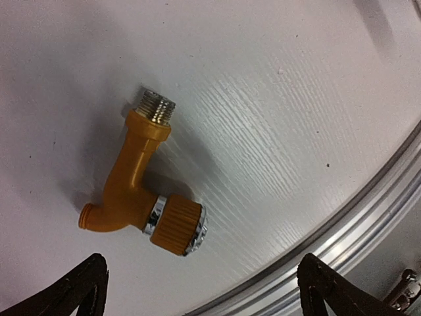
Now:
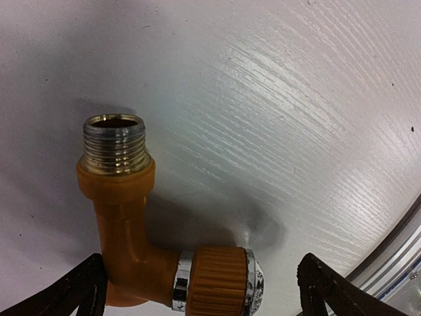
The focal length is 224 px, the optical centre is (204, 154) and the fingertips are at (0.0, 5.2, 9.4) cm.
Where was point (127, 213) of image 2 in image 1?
[147, 148]
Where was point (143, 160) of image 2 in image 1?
[167, 123]
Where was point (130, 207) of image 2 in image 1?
[150, 145]
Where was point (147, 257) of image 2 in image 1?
[139, 186]
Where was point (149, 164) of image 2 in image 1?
[169, 126]
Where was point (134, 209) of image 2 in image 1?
[151, 147]
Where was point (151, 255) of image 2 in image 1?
[141, 187]
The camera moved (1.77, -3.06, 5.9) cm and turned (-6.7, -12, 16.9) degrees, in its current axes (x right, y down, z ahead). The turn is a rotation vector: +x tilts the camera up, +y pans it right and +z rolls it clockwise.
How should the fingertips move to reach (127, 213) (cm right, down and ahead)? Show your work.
Match in image 1: (147, 148)
Lens distortion: small
Corrected for the turn = (147, 148) rotated by (6.7, 12, -16.9) degrees = (191, 132)
Disparity in y = 132 - 213 = -81 px
Pixels from centre = 132 - 154 = -22 px
Depth = (focal length · move down - pixels from centre · move ahead) / disparity = (224 · (-3.06) - (-22) · 5.9) / (-81) = (-685.44 - (-129.8)) / (-81) = -555.64 / (-81) = 6.9 cm
Right of the camera ≈ -2.5 cm
Down from the camera ≈ 1.9 cm
From the fingertips = (right, down, depth) - fingertips = (-2.5, 1.9, 6.9) - (0.0, 5.2, 9.4) = (-2.5, -3.3, -2.5) cm
Is that point where the fingertips would close? no
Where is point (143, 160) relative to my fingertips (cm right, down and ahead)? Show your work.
Match in image 1: (167, 123)
Lens distortion: small
Corrected for the turn = (167, 123) rotated by (6.7, 12, -16.9) degrees = (202, 102)
Disparity in x = 202 - 143 = 59 px
Pixels from centre = 202 - 204 = -2 px
Depth = (focal length · move right - pixels from centre · move ahead) / disparity = (224 · 1.77 - (-2) · 5.9) / 59 = (396.48 - (-11.8)) / 59 = 408.28 / 59 = 6.9 cm
Right of the camera = (x - centre x) · depth / focal length = (143 - 204) · 6.9 / 224 = -1.9 cm
Down from the camera = (y - centre y) · depth / focal length = (160 - 154) · 6.9 / 224 = 0.2 cm
From the fingertips = (right, down, depth) - fingertips = (-1.9, 0.2, 6.9) - (0.0, 5.2, 9.4) = (-1.9, -5.0, -2.5) cm
Is that point where the fingertips would close? no
